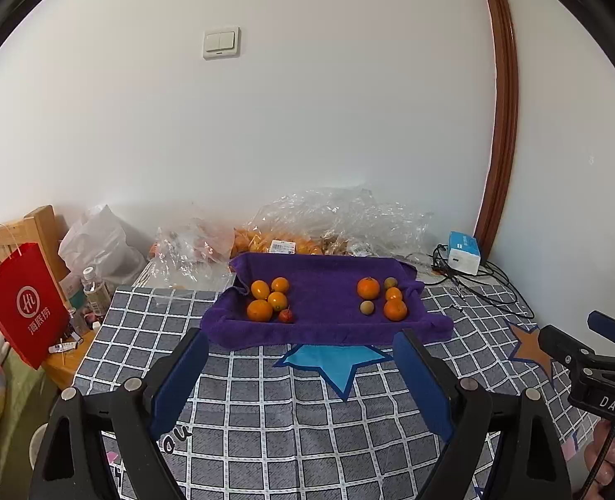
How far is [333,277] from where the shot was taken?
51.8cm

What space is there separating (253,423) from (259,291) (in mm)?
228

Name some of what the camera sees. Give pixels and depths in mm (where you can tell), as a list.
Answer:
- purple towel-lined tray (326,326): 353 mm
- red paper bag (23,297)

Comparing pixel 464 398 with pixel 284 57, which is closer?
pixel 464 398

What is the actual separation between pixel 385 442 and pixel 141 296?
1.502 feet

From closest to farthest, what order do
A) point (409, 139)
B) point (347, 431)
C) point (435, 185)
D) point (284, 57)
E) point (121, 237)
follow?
point (347, 431) < point (284, 57) < point (121, 237) < point (409, 139) < point (435, 185)

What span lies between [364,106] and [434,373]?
24.68 inches

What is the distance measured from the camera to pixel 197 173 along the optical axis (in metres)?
0.59

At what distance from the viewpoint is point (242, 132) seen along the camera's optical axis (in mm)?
556

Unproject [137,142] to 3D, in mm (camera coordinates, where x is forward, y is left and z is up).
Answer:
(526, 447, 292)

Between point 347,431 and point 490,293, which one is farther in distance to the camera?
point 490,293

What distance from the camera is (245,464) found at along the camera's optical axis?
194 millimetres

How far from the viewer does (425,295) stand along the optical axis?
483 millimetres

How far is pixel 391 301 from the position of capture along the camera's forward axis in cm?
41.7

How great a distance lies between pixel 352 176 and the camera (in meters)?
0.63

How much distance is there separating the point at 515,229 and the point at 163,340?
0.90m

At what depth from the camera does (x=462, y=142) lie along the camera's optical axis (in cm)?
59.6

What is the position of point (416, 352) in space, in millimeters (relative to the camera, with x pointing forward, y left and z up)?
(88, -43, -40)
